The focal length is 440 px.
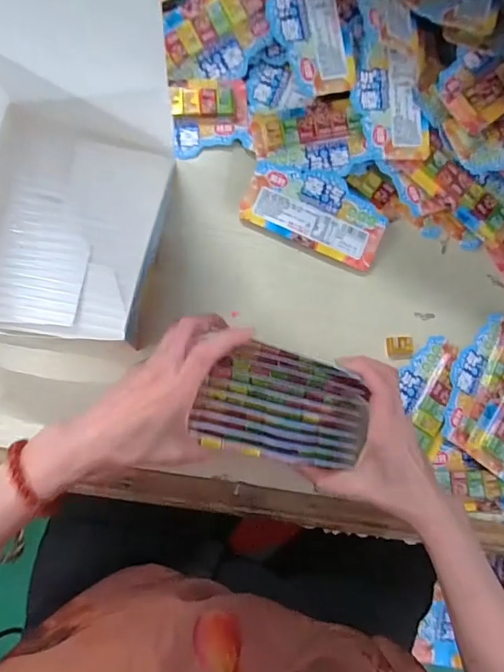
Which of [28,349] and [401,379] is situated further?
[401,379]

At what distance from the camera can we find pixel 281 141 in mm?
450

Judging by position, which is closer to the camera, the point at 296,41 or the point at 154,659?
the point at 154,659

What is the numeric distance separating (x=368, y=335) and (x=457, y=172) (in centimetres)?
19.1

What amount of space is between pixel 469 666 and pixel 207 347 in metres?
0.32

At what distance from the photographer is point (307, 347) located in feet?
1.46

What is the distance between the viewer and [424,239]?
1.562 ft

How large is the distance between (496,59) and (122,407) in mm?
484

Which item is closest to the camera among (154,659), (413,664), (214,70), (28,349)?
(154,659)

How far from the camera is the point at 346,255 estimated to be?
1.482 ft

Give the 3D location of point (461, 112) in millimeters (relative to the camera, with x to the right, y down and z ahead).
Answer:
(200, -213, 416)

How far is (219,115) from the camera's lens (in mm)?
450

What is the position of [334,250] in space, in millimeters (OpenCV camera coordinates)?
(85, -89, 451)

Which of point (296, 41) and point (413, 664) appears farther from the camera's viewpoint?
point (296, 41)

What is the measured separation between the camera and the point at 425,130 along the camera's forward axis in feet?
1.46

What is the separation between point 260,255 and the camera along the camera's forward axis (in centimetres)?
44.2

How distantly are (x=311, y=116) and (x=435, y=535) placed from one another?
1.329ft

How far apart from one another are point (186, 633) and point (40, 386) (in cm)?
24.6

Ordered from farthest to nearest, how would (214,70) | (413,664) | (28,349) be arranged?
1. (214,70)
2. (28,349)
3. (413,664)

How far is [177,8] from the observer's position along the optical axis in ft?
1.40

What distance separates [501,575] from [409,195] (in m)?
0.56

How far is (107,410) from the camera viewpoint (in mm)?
322

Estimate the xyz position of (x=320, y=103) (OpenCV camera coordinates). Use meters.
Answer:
(0.072, -0.244, 0.458)
